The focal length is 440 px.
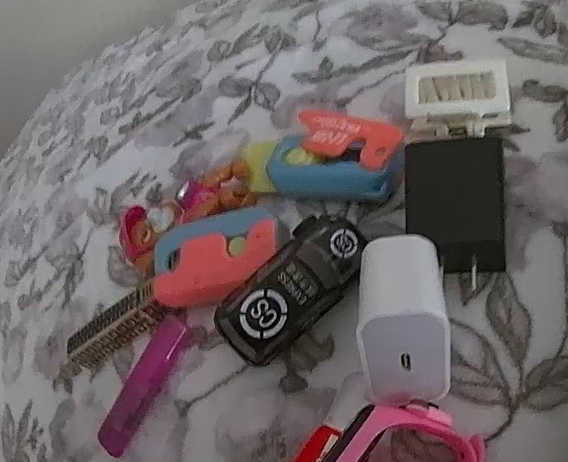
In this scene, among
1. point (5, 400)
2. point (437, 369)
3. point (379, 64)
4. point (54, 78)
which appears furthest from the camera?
point (54, 78)

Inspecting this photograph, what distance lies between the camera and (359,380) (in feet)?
0.492

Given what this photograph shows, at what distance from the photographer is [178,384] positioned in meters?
0.208

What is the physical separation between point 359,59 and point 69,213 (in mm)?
268

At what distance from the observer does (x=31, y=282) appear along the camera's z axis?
0.358 meters

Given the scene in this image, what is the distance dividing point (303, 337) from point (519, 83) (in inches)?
7.15

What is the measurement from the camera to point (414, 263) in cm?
13.6

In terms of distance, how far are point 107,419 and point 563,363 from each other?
8.66 inches

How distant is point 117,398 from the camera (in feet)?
0.696

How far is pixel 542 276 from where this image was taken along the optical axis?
0.151 m

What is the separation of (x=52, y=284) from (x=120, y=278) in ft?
0.327

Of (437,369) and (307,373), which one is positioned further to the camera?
(307,373)

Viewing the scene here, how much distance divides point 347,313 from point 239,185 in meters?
0.097

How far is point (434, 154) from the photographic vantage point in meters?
0.173

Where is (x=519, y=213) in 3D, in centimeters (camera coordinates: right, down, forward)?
(9.9, -1.2, 17.1)

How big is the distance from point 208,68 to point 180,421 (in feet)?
1.038

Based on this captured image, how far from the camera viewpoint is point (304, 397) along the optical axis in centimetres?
17.1

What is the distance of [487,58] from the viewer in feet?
0.774

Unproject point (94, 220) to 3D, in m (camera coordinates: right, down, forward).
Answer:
(-0.155, -0.017, 0.339)

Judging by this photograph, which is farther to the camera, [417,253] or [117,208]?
[117,208]

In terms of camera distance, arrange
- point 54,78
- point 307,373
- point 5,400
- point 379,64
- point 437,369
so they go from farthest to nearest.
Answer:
1. point 54,78
2. point 5,400
3. point 379,64
4. point 307,373
5. point 437,369

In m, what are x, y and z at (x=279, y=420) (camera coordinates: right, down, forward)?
(-0.004, 0.078, 0.171)
